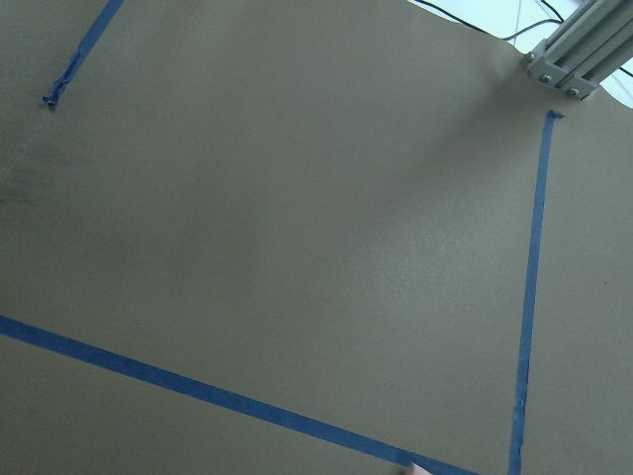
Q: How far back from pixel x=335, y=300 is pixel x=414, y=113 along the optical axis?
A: 7.8 cm.
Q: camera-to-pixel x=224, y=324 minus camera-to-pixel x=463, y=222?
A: -7.7 cm.
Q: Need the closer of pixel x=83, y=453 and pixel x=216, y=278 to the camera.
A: Pixel x=83, y=453.
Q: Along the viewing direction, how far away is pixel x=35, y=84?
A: 32.9 cm.
